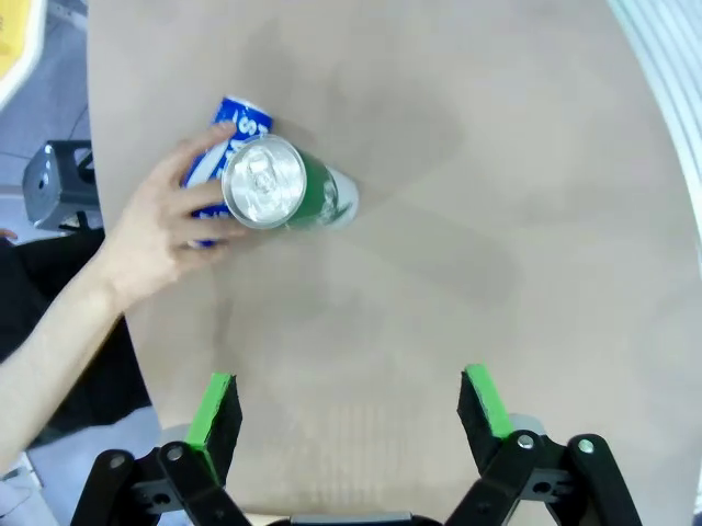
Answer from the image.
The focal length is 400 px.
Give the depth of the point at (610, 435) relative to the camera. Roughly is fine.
29 cm or so.
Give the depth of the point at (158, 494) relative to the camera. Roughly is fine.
9 cm or so.
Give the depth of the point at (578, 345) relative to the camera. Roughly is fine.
30 cm or so.
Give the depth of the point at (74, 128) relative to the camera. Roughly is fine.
145 cm or so.
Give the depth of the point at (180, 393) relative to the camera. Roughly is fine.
40 cm or so.
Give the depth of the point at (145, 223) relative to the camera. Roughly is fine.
27 cm or so.
